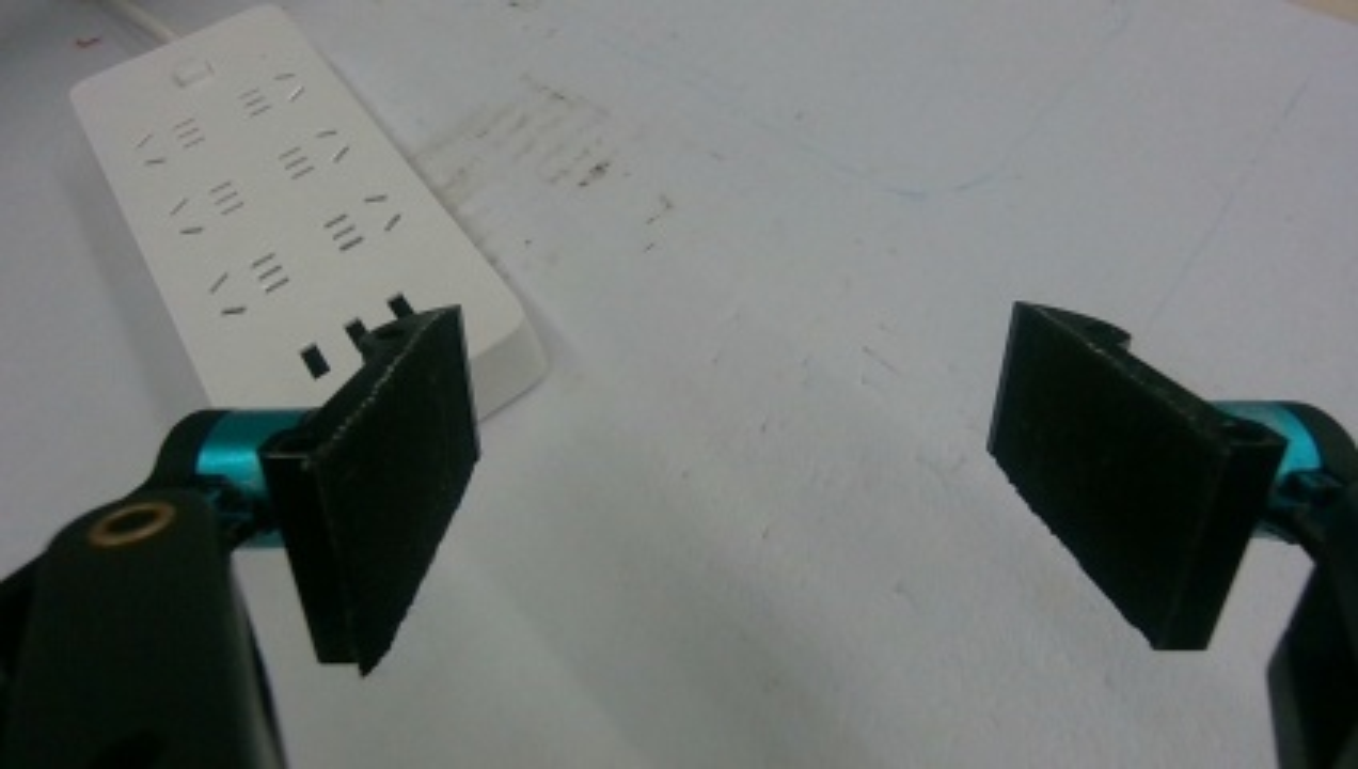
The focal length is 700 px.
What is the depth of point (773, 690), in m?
0.17
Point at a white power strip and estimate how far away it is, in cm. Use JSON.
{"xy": [302, 245], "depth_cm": 21.9}
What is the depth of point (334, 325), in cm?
20.2
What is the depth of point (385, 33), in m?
0.33
